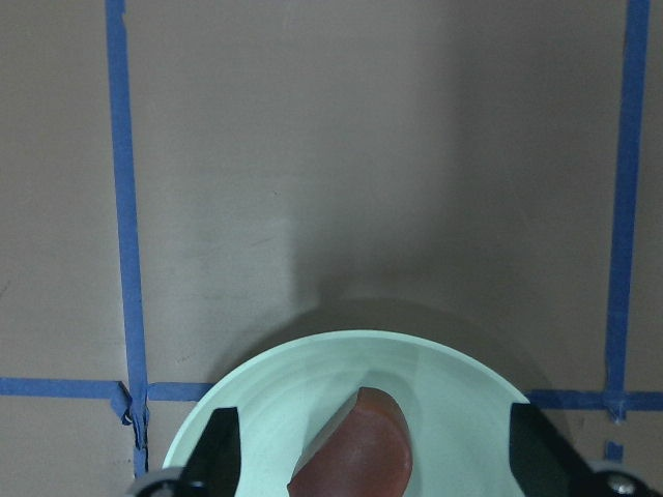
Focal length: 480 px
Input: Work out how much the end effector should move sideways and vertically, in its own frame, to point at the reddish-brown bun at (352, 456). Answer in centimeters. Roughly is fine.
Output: 1 centimeter to the left, 3 centimeters down
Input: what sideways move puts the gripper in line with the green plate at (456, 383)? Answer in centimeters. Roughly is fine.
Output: 4 centimeters to the right
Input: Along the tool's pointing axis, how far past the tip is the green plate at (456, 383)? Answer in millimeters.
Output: 64 millimeters
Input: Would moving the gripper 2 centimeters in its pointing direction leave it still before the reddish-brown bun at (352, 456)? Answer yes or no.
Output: Yes
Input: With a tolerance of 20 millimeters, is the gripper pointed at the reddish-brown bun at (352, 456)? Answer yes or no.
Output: No
